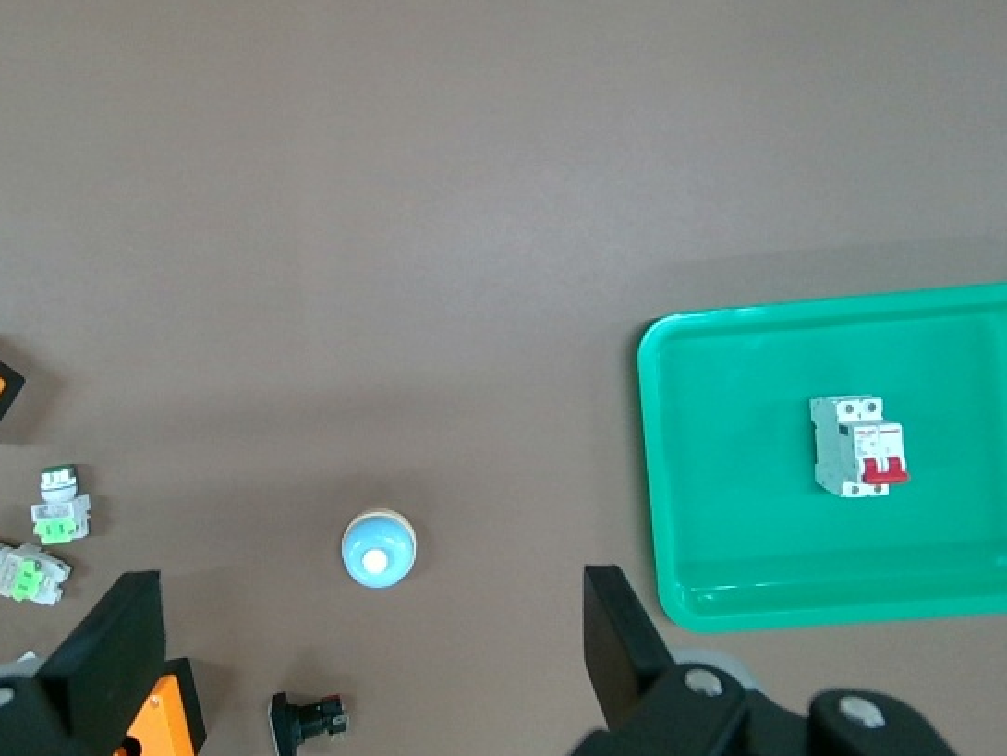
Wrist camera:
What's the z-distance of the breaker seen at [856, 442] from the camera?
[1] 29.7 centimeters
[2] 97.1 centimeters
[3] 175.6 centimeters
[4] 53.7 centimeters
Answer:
4
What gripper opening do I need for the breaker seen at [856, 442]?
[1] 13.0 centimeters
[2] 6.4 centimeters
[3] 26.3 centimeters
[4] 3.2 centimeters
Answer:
2
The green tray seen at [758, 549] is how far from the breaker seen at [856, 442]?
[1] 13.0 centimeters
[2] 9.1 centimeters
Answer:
1
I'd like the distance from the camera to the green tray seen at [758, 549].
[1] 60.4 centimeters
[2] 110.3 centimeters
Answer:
1
